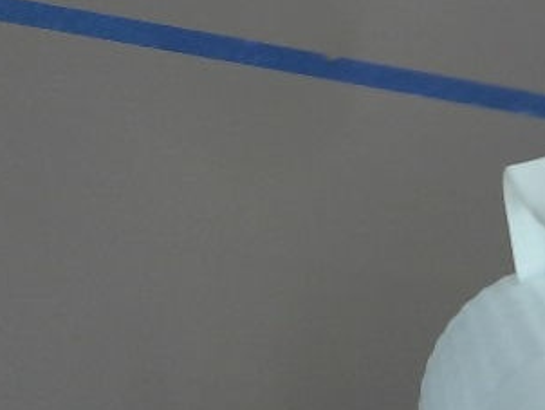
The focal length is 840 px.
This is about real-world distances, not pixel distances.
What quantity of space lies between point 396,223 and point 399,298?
3.2 cm

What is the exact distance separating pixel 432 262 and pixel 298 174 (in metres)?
0.067

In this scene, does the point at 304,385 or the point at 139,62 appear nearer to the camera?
the point at 139,62

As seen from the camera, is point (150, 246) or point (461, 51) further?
point (150, 246)

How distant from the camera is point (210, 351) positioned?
360 mm

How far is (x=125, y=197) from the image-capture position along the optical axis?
35.0 cm

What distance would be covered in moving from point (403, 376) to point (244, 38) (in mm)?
155

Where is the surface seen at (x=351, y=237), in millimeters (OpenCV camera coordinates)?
(32, 13, 349)

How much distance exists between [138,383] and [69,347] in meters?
0.031

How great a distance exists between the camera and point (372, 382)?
0.360m

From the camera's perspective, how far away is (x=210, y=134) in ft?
1.127

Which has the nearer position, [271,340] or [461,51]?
[461,51]

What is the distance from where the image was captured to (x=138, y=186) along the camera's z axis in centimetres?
34.9

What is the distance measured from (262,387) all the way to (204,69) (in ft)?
0.439

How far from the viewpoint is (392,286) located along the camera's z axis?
352 mm

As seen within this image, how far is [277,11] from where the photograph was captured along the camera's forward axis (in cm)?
33.3

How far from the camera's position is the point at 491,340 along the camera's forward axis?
167mm

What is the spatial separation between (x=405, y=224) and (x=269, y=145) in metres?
0.065

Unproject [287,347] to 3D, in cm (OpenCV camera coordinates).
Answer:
(0.7, 5.9, 35.9)

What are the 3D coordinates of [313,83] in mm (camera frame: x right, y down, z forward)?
(16, -49, 338)

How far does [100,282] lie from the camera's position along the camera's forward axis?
35.7 centimetres
